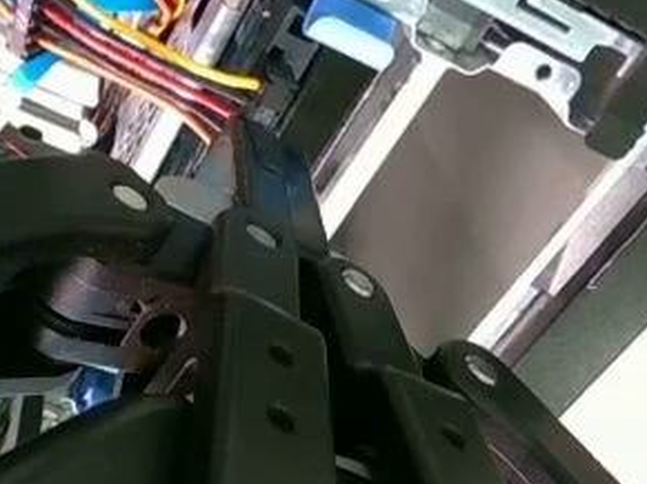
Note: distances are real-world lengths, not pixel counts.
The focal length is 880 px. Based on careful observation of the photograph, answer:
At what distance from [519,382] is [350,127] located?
7.0 centimetres

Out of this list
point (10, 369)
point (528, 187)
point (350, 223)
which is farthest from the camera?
point (350, 223)

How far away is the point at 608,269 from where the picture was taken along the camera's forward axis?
18.1 cm

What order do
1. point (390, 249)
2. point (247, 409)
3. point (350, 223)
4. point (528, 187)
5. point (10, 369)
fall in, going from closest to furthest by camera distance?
point (247, 409), point (10, 369), point (528, 187), point (390, 249), point (350, 223)

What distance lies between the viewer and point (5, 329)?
4.22 inches

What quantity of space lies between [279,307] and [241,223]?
2.0 cm

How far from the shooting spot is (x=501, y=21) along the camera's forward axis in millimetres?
165

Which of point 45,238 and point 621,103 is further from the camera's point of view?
point 621,103

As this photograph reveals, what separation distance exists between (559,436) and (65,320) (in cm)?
6.6

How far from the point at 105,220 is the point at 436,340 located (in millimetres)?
155

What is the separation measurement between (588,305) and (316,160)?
61 millimetres

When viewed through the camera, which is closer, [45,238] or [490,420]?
[45,238]

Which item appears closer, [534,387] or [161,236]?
[161,236]

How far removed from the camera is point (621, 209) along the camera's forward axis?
18.0cm

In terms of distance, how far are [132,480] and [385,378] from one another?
3.7 centimetres

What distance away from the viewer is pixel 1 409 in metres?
0.355

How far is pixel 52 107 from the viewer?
0.283 metres

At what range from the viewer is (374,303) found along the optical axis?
129 millimetres

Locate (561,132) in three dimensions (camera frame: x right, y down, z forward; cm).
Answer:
(5.7, -2.7, 22.5)

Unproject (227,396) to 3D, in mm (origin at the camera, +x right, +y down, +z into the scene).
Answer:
(-9, 15, 84)

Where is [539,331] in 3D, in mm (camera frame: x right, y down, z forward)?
(44, 18, 190)

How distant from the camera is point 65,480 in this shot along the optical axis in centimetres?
7.4

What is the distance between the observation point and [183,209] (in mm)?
130
